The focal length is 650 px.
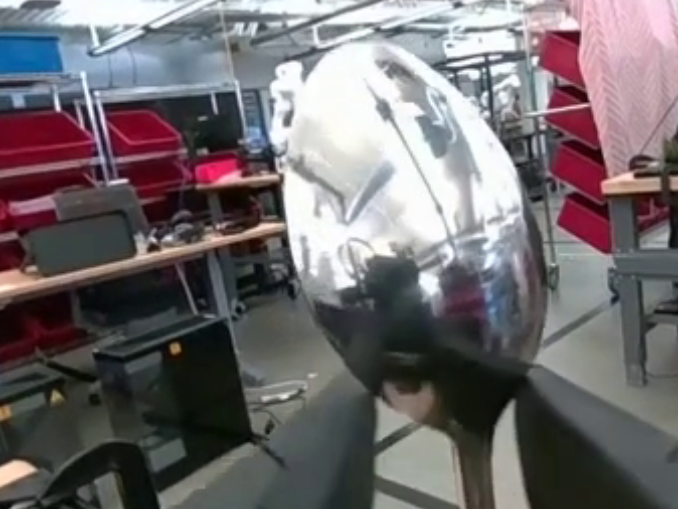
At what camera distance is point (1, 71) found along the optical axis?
11.222ft

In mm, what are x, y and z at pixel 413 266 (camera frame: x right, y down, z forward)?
(11, 2, 91)

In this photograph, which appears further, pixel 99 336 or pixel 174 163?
pixel 174 163

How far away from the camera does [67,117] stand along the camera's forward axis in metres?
3.809

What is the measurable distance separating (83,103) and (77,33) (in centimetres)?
110.0

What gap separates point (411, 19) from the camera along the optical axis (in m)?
5.225

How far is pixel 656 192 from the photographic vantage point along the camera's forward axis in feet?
7.304

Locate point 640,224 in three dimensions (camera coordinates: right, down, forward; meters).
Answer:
(1.242, -0.125, 2.584)

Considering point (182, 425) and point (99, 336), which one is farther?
point (99, 336)

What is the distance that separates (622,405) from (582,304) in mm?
1237

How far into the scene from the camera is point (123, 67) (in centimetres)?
493.1

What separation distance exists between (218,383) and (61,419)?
574mm

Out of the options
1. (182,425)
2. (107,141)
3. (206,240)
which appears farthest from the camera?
(107,141)

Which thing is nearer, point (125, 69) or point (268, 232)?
point (268, 232)

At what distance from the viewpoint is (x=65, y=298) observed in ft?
11.354

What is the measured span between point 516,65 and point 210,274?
3.044 meters

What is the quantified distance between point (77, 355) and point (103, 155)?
126.5 cm

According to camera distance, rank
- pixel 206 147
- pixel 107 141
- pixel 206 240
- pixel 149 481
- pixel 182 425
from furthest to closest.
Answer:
1. pixel 206 147
2. pixel 107 141
3. pixel 206 240
4. pixel 182 425
5. pixel 149 481

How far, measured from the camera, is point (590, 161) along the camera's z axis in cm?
334.9

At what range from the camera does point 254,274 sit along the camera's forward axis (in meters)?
4.927

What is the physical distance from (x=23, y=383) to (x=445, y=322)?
7.956 feet

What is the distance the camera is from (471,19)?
5.167 m

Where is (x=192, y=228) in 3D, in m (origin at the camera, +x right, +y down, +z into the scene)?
(-0.704, -0.125, 3.212)
